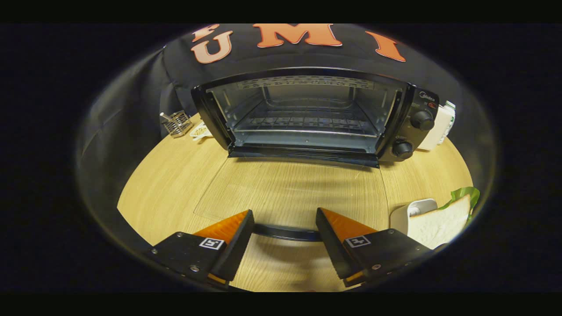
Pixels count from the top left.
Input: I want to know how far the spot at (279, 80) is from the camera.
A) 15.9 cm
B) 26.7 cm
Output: A
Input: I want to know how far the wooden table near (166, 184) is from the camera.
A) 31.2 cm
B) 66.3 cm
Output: A
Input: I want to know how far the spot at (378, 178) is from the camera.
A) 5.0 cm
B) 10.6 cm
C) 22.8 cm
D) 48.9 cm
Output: C
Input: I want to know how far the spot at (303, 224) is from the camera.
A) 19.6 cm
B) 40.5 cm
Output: A
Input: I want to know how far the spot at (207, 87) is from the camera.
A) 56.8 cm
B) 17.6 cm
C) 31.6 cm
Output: B
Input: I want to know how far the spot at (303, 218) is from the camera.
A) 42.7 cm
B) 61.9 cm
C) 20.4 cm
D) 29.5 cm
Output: C
